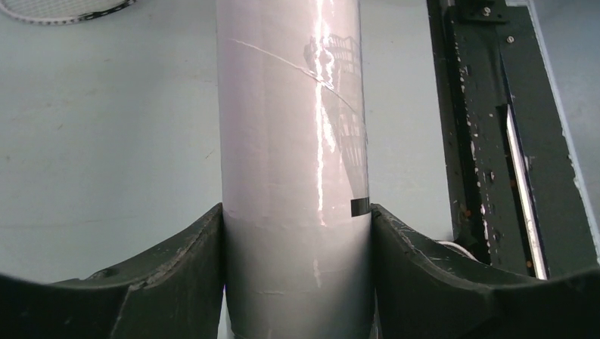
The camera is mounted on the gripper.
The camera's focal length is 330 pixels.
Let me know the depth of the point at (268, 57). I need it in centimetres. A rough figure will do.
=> About 11 centimetres
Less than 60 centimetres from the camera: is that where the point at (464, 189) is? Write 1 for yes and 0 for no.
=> 1
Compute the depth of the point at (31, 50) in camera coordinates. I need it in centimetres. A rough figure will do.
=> About 43 centimetres
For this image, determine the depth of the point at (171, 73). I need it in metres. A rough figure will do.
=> About 0.42 metres
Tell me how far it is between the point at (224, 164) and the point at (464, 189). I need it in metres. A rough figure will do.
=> About 0.34 metres
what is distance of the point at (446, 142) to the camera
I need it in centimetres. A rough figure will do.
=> About 39 centimetres
